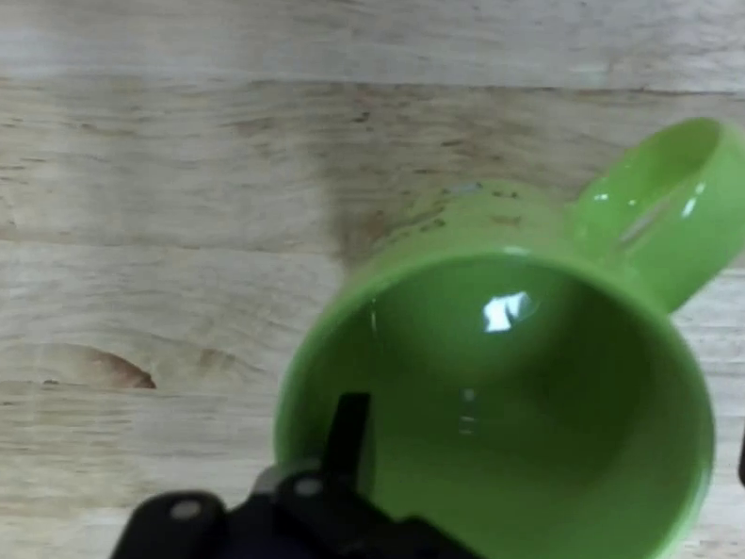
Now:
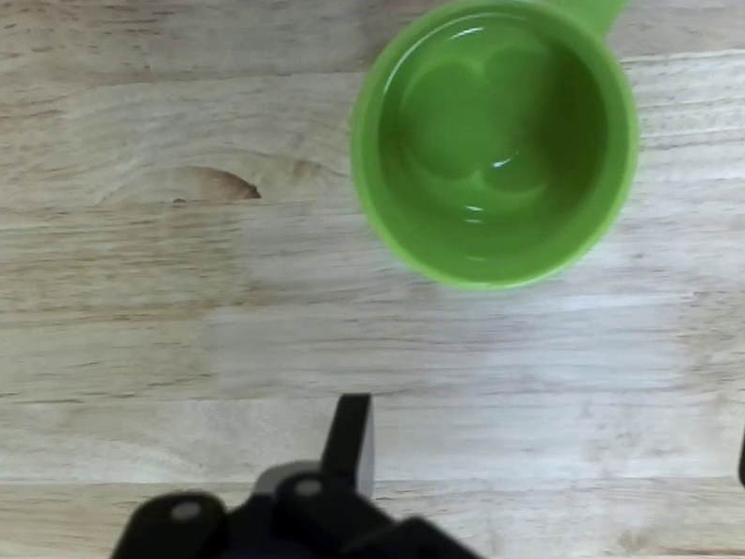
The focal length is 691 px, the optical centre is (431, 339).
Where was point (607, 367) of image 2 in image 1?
out of view
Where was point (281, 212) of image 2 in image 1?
[182, 407]
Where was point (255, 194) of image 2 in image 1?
[149, 383]
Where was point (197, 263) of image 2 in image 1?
[72, 455]
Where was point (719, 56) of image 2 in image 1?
out of view
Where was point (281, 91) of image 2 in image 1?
[186, 267]
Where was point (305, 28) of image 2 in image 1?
[220, 195]
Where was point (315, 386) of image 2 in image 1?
out of view
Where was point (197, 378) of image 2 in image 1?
out of view
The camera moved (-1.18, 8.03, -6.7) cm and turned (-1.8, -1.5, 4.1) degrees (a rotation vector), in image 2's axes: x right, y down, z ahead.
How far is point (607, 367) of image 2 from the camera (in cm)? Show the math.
In image 1: out of view, so can't triangulate
Depth ~ 33.8 cm
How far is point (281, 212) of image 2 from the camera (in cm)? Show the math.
In image 1: (182, 407)
Lens distortion: small
With the camera's turn undone = (182, 407) rotated by (1.8, 1.5, -4.1) degrees = (208, 401)
Parallax in y = 401 - 212 = 189 px
Pixels from centre = 401 - 339 = 62 px
Depth = (focal length * move down - pixels from centre * move ahead) / parallax = (691 * 8.03 - 62 * (-6.7)) / 189 = (5548.73 - (-415.4)) / 189 = 5964.13 / 189 = 31.6 cm
